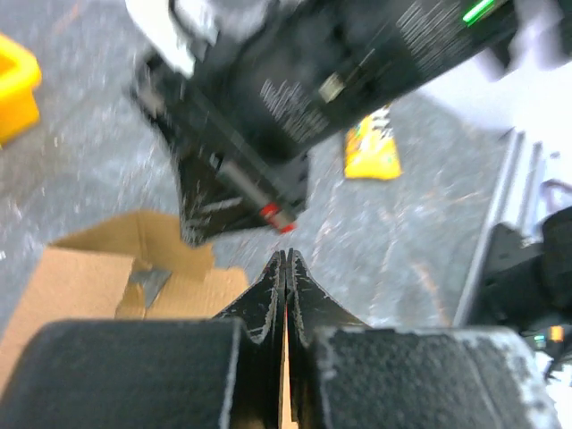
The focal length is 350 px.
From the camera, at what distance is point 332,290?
328 mm

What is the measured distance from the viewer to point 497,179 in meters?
0.47

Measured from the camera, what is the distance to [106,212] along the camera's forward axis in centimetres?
30.7

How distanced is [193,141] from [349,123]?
0.07m

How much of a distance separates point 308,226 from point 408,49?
0.801ft

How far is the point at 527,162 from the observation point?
0.51 m

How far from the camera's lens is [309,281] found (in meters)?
0.11

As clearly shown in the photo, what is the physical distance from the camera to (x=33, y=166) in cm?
30.9

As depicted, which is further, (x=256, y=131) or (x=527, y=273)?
(x=527, y=273)

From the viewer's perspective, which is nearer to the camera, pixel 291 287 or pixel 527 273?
pixel 291 287

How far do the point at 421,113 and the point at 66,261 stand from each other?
0.47m

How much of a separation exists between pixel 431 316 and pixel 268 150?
26.7cm

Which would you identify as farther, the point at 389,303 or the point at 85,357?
the point at 389,303

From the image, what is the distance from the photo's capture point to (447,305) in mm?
351

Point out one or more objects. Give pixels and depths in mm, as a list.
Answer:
- cardboard (99, 286): 187 mm

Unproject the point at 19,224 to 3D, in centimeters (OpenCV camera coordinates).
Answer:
(-22.2, 0.8, 28.2)

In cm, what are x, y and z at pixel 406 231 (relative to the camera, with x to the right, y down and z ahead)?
(12.6, 1.8, 38.5)

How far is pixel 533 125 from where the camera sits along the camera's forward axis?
525mm
